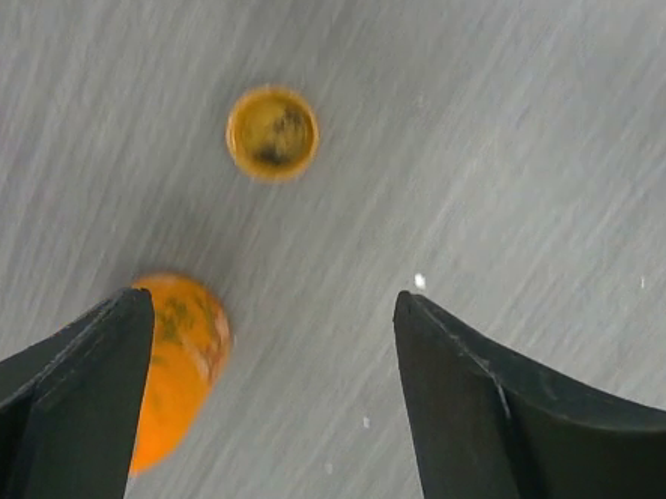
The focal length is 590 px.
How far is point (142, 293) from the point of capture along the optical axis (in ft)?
0.461

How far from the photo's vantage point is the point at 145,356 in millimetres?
142

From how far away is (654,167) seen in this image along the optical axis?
0.842 feet

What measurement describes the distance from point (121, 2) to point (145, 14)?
0.040ft

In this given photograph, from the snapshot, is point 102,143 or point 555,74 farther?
point 102,143

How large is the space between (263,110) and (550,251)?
5.61 inches

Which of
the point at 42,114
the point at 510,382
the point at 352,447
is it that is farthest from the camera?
the point at 352,447

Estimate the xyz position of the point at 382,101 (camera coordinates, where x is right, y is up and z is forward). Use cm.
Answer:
(2.1, 6.4, 25.7)

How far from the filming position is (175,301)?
0.258 meters

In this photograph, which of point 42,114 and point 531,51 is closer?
point 531,51

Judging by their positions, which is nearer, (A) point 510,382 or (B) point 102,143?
(A) point 510,382

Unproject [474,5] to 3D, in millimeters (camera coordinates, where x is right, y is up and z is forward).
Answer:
(58, 100, 243)

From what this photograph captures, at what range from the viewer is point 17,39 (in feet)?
0.857

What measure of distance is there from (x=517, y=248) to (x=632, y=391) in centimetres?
8.9

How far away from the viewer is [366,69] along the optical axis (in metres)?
0.254

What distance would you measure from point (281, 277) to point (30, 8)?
17.1cm

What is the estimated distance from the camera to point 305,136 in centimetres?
26.2

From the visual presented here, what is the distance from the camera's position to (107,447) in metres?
0.110

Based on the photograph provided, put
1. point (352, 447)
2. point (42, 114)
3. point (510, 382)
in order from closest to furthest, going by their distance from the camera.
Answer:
point (510, 382) → point (42, 114) → point (352, 447)

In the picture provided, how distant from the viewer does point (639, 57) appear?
0.801 ft

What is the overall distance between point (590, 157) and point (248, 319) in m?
0.172

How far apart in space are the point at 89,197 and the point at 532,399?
0.252m

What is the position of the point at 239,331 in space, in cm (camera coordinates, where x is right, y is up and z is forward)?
(-4.7, -4.1, 29.6)
